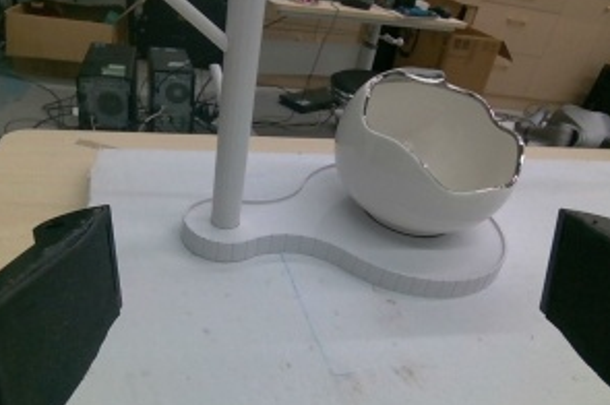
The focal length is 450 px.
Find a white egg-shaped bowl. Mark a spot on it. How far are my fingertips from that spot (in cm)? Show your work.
Where the fingertips would meet: pixel (323, 230), depth: about 11.4 cm
White egg-shaped bowl: pixel (402, 158), depth: about 28.5 cm
Ahead = object depth - fingertip depth = 28.5 - 11.4 = 17.1 cm
Right of the fingertips: about 6.4 cm
Down from the fingertips: about -3.4 cm
Total distance = sqrt(ahead^2 + right^2 + down^2) = sqrt(17.1^2 + 6.4^2 + (-3.4)^2) = 18.6 cm
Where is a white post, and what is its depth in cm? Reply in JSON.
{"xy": [232, 158], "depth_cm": 28.4}
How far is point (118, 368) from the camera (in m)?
0.220
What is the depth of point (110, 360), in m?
0.223
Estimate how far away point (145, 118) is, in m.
1.633
